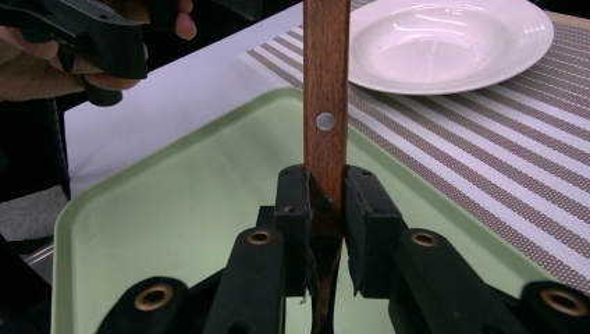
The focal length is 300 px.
Operator: Calculate the distance from the surface at x=491, y=112 to the surface at x=336, y=245.
Robot: 24.9 cm
Operator: Estimate the camera's range to the surface at x=491, y=112.
Robot: 26.5 cm
Operator: How far from the surface at x=288, y=77 is the surface at x=163, y=25?
Robot: 18.4 cm
Operator: How far back from the lens is the surface at x=352, y=127?
Robot: 27.0 cm
Operator: What depth does the camera see the surface at x=434, y=249 at?
Robot: 6.3 cm
Operator: Which has more distance from the camera: the surface at x=163, y=25 or the surface at x=288, y=77?
Robot: the surface at x=288, y=77
Operator: Of the surface at x=336, y=245 and the surface at x=484, y=210, which has the smaller depth?
Robot: the surface at x=336, y=245
Operator: Based on this photo, what's the distance between the surface at x=484, y=210 and the surface at x=352, y=127?
Robot: 12.0 cm
